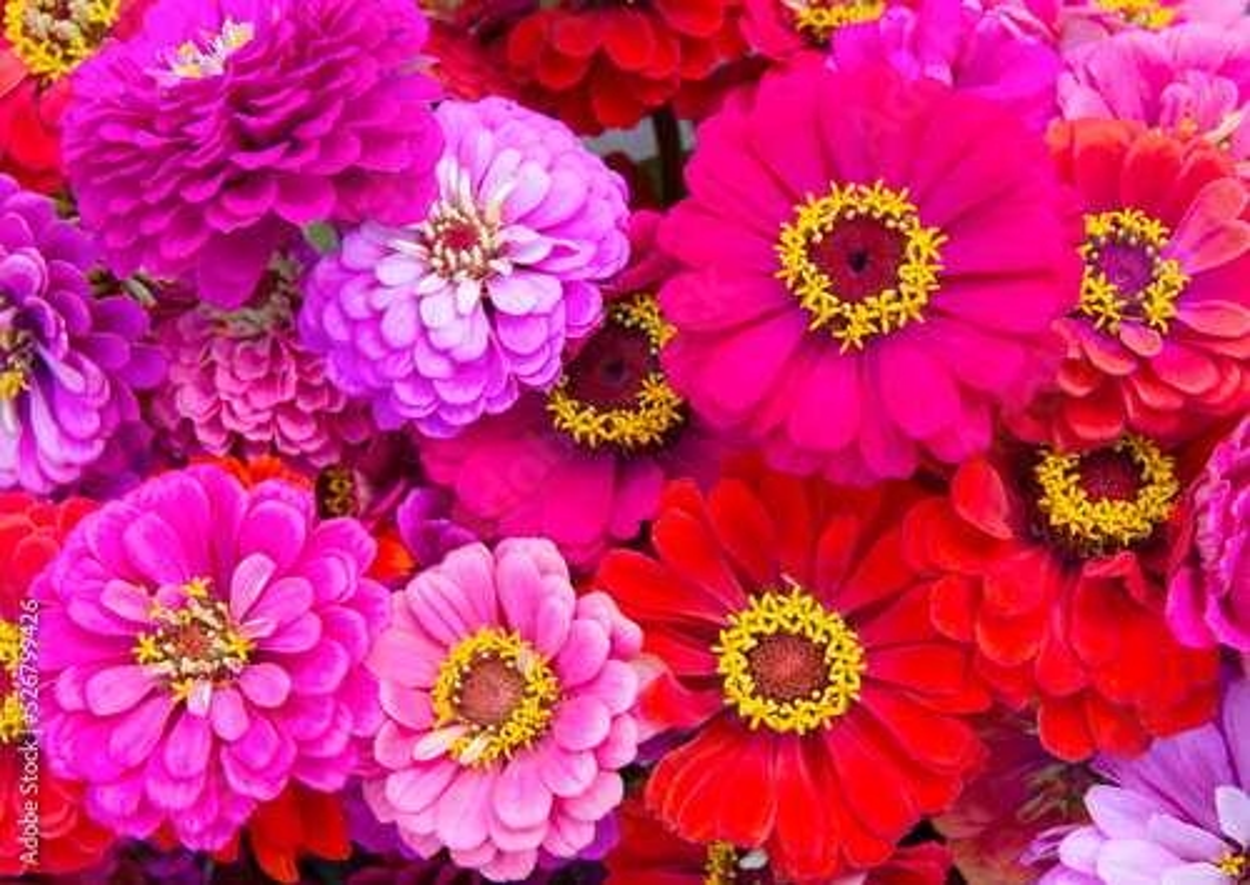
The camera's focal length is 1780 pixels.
Q1. width of the zinnia flower near column 866, row 271?
Options: 8 centimeters | 14 centimeters
A1. 8 centimeters

Q2. will need to grip the ring of yellow stamens near column 873, row 306, how wide is it
Options: 1 centimeter | 3 centimeters | 2 centimeters
A2. 3 centimeters

Q3. the red zinnia near column 1068, row 591, width
Options: 3 centimeters | 6 centimeters
A3. 6 centimeters

Q4. The purple-pink flower near column 208, row 651 — how wide is it in reality?
Options: 7 centimeters | 4 centimeters | 14 centimeters
A4. 7 centimeters

Q5. what depth is the zinnia flower near column 866, row 271 at
Options: 56 centimeters | 34 centimeters
A5. 34 centimeters

